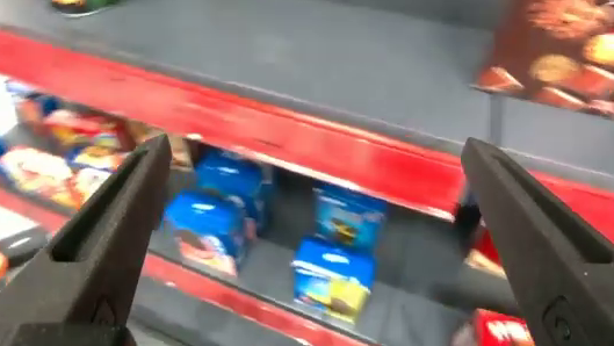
**How far away does pixel x=418, y=189 sit from the point where this was shot? No need to be exact. Write numbers in words.**
twenty-five centimetres

**How far away does pixel x=504, y=216 sit from the point where this was shot? No need to be exact. Write numbers in words.**
ten centimetres

**How far away does pixel x=397, y=41 sit from the point where this was shot? No need to be exact. Write numbers in words.**
thirty-one centimetres

**How far away does pixel x=363, y=294 sit from the point where this was shot? No need to be exact. Write numbers in words.**
fifty centimetres

**How far away does pixel x=182, y=87 sit from the point where this was shot? No need to be exact. Write numbers in words.**
twenty-eight centimetres

**How far away does pixel x=481, y=278 sit from the point where this was shot? No need to be exact. Write numbers in words.**
sixty-two centimetres

